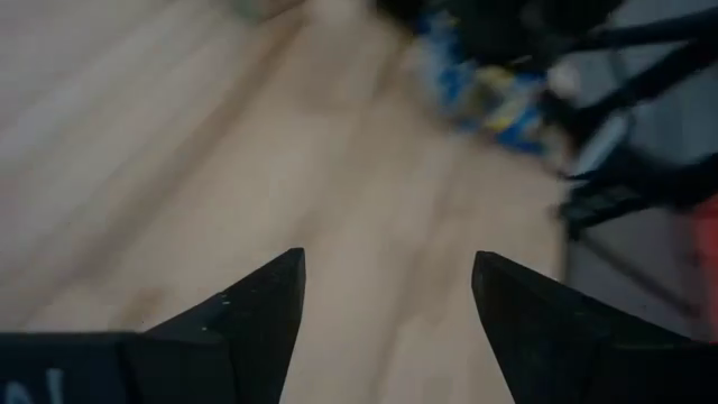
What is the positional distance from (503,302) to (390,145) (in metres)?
0.392

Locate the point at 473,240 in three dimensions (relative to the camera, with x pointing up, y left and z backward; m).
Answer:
(-0.044, -0.142, -0.459)

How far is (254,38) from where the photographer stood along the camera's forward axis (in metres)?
0.445

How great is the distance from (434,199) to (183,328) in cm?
41.8

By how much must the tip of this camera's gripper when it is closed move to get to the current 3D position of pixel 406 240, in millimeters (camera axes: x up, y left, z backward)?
(-21, -42, -309)

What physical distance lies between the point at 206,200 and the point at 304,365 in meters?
0.177

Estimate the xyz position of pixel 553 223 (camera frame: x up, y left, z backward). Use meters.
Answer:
(-0.027, -0.283, -0.532)

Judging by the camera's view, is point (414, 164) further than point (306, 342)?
Yes

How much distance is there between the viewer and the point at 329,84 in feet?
1.525

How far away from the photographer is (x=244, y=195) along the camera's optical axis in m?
0.361

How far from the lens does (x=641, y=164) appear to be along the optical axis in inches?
25.89

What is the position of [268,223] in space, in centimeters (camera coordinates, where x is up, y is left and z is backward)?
(-1.8, 9.2, -36.0)

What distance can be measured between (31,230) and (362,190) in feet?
0.974

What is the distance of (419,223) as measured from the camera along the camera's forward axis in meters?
0.435

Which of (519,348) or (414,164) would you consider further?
(414,164)

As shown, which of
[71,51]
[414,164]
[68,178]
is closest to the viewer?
[68,178]

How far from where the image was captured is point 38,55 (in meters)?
0.334

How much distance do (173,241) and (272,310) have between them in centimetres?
28.4

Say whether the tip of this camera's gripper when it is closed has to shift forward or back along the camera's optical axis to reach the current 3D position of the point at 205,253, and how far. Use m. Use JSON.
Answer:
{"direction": "forward", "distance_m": 0.216}

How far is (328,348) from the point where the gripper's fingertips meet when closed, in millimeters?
257

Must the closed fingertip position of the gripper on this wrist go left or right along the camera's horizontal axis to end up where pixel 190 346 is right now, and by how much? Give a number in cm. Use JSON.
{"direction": "left", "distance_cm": 3.5}

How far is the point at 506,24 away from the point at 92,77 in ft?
1.335

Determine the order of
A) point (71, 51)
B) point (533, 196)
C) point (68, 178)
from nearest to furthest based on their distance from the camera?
point (68, 178) < point (71, 51) < point (533, 196)

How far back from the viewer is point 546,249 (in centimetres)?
50.5

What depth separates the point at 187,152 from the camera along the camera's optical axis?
0.356 meters

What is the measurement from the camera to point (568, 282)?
495mm
